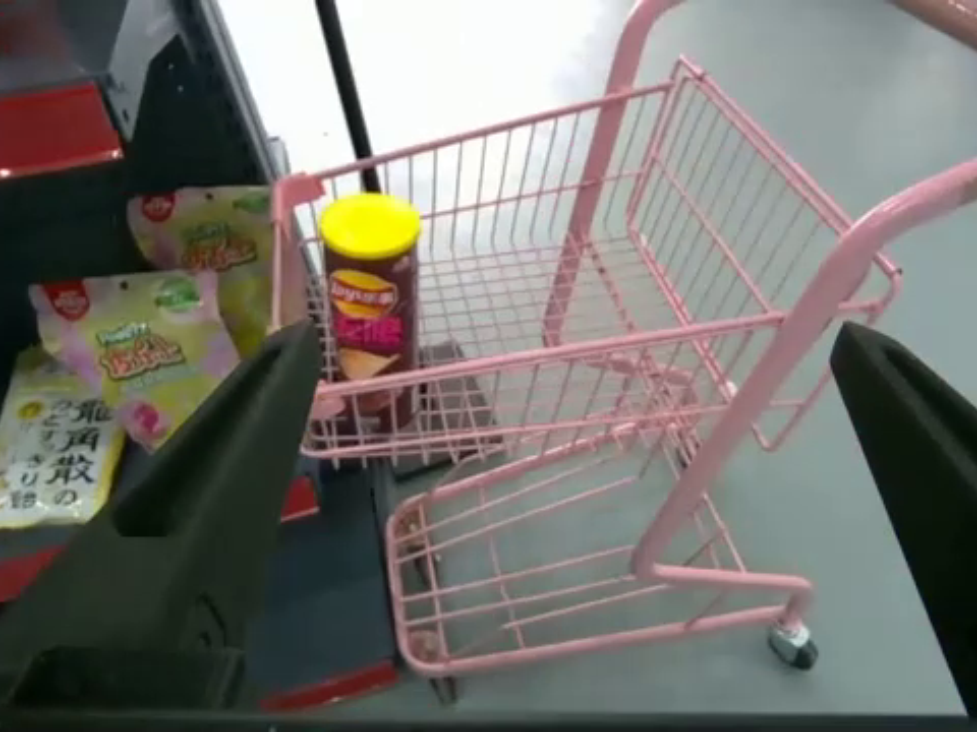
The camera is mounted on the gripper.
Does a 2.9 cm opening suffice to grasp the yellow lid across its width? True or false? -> False.
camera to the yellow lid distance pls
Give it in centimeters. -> 46.7 cm.
